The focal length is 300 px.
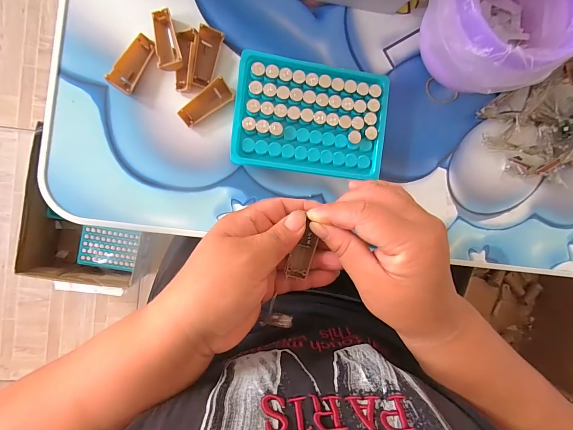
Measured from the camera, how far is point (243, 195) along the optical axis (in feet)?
0.905

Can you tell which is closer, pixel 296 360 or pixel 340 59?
pixel 296 360

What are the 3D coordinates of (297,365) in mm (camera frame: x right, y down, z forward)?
(8, 101, 204)

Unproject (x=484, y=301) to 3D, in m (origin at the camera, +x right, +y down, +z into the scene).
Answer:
(0.384, 0.168, 0.590)

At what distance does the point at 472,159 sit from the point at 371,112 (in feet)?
0.405

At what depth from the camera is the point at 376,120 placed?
0.270m

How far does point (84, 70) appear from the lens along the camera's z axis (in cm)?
25.6

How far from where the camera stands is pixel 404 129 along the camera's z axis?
298 mm

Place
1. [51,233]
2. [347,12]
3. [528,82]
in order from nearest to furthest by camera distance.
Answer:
[528,82]
[347,12]
[51,233]

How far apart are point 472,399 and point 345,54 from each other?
0.994ft

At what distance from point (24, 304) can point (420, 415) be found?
90.3cm

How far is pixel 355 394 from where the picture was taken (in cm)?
18.5

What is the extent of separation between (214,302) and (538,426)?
238mm

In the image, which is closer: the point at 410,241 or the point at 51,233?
the point at 410,241

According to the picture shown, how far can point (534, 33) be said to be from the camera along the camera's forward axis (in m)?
0.269

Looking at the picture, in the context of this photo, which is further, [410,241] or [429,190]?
[429,190]

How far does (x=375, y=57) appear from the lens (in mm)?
293

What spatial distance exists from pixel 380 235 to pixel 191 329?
0.122 meters

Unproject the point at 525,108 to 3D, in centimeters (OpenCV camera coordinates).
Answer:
(23.6, -10.5, 30.0)

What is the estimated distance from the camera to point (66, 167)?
255 mm

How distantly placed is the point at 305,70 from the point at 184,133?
11.9 cm

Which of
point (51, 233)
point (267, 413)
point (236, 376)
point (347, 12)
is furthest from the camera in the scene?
point (51, 233)

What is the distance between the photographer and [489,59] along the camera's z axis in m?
0.222
